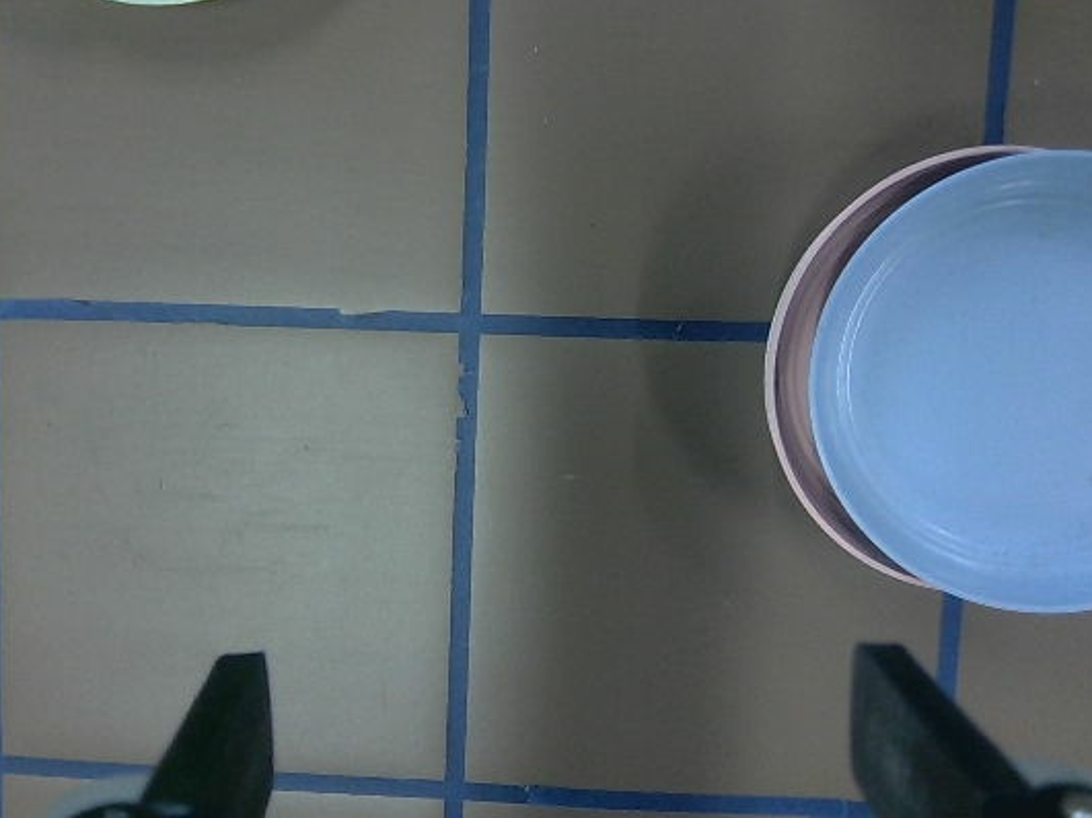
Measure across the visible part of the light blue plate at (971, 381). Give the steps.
True size ≈ 19.3 cm
Edge pixels: (971, 169), (971, 599)
Apparent size = 599 - 169 = 430 px
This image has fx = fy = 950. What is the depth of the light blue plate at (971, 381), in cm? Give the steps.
Depth = focal length * true size / apparent size = 950 * 19.3 / 430 = 42.6 cm
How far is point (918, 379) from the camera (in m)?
0.45
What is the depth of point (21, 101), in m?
0.47
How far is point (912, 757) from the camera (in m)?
0.12
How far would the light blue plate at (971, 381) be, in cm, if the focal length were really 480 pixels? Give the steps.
Depth = focal length * true size / apparent size = 480 * 19.3 / 430 = 21.5 cm
